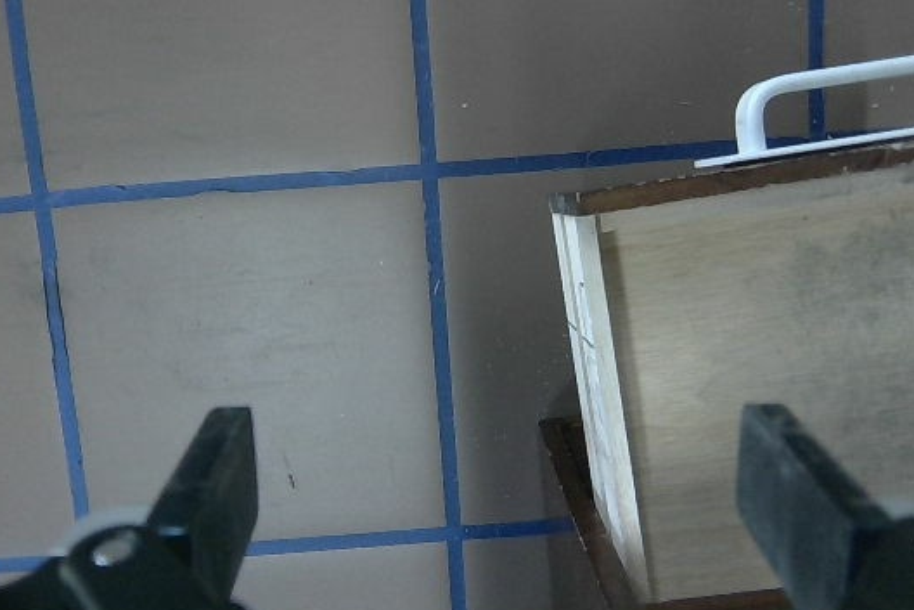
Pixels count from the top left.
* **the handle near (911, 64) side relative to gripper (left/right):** right
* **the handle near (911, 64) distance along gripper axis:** 216 millimetres
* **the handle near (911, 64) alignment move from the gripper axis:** right 191 millimetres / up 64 millimetres
